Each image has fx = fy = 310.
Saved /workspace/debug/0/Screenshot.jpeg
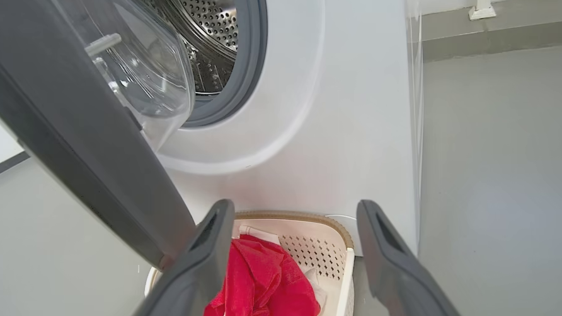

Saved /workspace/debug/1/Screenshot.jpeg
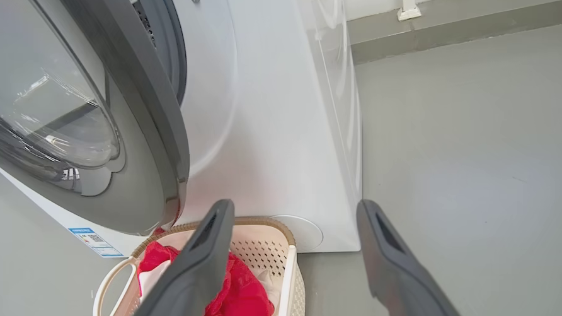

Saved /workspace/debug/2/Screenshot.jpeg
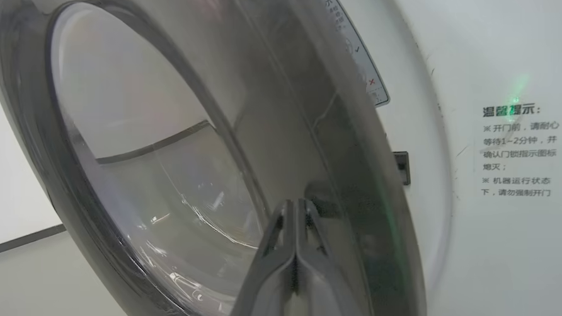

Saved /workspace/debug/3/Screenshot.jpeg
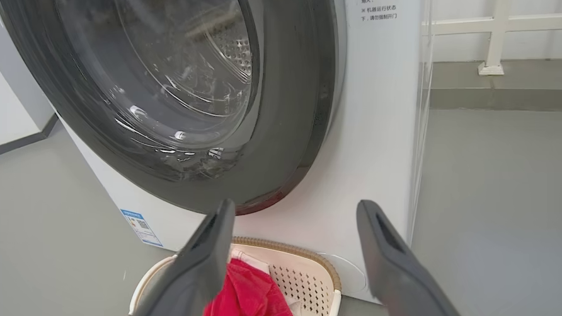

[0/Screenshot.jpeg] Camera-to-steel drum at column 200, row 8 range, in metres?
0.648
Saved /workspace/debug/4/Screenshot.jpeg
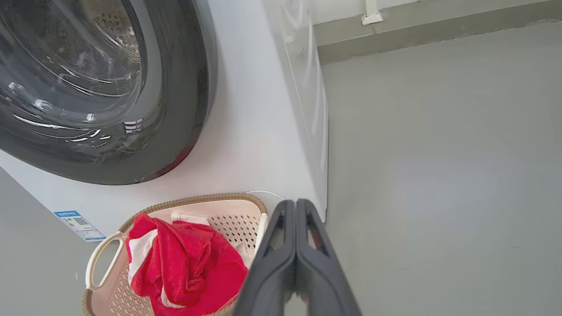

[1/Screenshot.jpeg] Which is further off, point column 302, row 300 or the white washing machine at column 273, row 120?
point column 302, row 300
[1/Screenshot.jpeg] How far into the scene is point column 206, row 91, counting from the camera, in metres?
0.359
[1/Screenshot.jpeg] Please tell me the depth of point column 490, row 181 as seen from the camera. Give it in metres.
0.535
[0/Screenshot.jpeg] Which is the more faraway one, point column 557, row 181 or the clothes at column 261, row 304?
point column 557, row 181
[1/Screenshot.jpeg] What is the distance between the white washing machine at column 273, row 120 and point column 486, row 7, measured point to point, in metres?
0.921
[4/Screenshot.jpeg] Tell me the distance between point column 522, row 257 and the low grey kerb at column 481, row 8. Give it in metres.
0.857
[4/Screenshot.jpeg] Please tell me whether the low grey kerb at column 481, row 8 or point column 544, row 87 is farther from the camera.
low grey kerb at column 481, row 8
